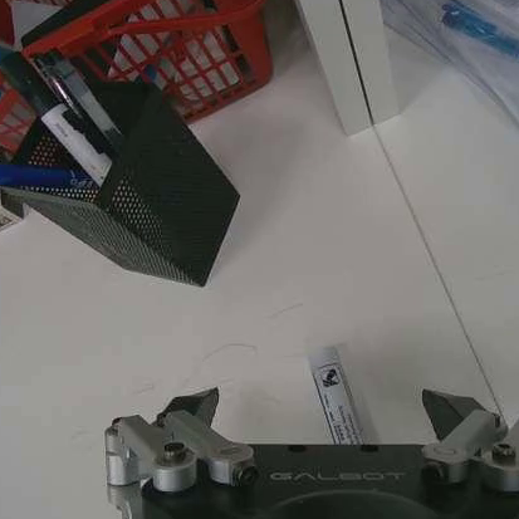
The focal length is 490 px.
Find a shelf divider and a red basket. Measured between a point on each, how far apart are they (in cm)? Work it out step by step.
Shelf divider: pixel (341, 53), depth ≈ 26.9 cm
Red basket: pixel (153, 35), depth ≈ 29.5 cm
Gap across the image ≈ 11.3 cm
Depth gap = 29.5 - 26.9 = 2.6 cm
Straight-line distance = sqrt(gap across the image^2 + depth gap^2) = sqrt(11.3^2 + 2.6^2) = 11.6 cm
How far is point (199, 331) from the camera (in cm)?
31.4
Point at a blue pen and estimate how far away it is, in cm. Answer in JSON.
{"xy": [27, 176], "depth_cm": 25.8}
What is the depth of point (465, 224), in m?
0.29
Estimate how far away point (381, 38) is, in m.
0.27
